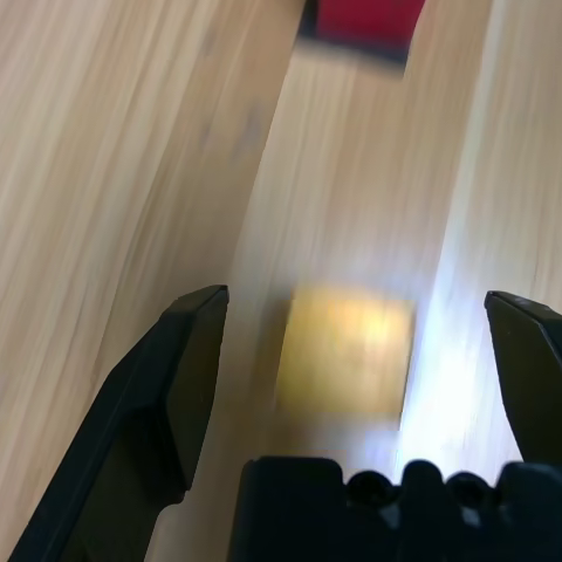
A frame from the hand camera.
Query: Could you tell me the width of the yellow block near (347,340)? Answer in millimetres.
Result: Close to 38 millimetres.
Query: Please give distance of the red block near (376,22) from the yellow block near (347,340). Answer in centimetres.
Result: Straight line: 13 centimetres.
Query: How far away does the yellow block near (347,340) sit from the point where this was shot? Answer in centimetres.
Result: I'd say 14 centimetres.
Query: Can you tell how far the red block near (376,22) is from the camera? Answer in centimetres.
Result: It's about 19 centimetres away.
